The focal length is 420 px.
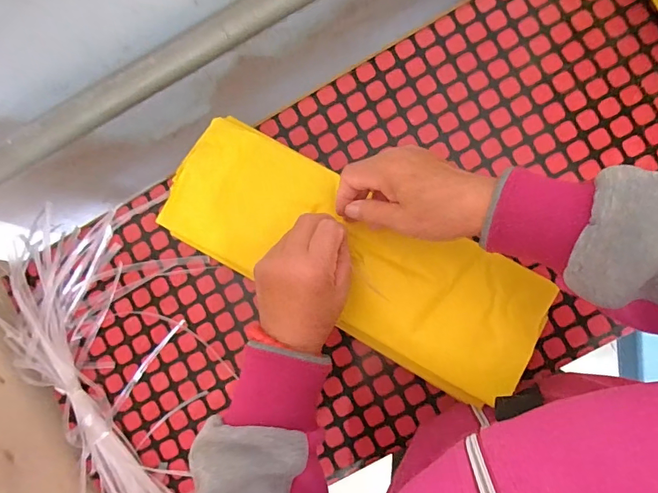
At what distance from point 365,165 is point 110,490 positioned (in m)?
0.465

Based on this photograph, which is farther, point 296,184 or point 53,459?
point 53,459

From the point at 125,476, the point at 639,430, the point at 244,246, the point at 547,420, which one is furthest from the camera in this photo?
the point at 125,476

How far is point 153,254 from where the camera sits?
53.0cm

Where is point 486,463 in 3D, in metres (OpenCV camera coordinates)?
(0.079, 0.108, 0.202)

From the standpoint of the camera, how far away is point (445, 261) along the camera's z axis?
37.9 centimetres

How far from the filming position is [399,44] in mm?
493

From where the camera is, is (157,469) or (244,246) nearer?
(244,246)

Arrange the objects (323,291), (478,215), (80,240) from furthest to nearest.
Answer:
(80,240), (323,291), (478,215)

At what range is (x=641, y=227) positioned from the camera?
234 mm

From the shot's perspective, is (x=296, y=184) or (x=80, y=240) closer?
(x=296, y=184)

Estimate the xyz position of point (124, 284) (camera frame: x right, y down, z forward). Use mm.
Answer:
(-248, 47, 529)

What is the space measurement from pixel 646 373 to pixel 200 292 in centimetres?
74.0

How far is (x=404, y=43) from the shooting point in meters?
0.492

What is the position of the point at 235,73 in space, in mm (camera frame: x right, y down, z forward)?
(-133, -250, 618)

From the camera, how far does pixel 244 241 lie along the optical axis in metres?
0.404

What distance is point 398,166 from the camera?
1.031 ft

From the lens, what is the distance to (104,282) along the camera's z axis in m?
0.541

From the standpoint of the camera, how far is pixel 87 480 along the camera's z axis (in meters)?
0.490

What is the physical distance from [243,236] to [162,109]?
0.353 m

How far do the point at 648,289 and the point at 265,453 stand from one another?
276mm

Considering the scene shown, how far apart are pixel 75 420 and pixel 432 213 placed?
1.569 ft

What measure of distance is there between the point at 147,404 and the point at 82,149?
1.231 ft
